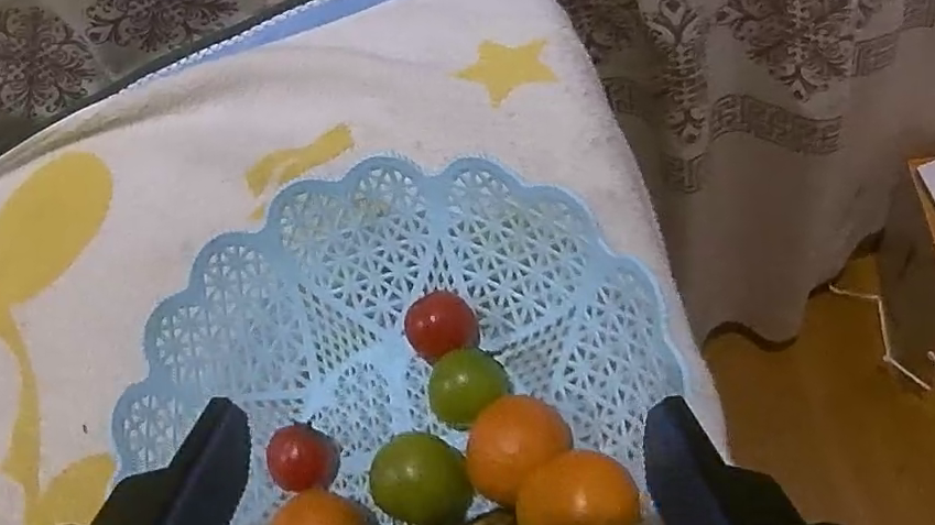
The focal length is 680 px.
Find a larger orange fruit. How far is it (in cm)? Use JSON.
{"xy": [518, 430], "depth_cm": 21.7}
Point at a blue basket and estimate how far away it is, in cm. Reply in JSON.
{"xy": [285, 321], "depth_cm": 29.1}
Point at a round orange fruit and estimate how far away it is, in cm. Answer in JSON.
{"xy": [579, 511], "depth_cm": 18.2}
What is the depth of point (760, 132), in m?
0.580
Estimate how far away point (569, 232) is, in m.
0.242
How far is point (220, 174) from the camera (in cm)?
38.7
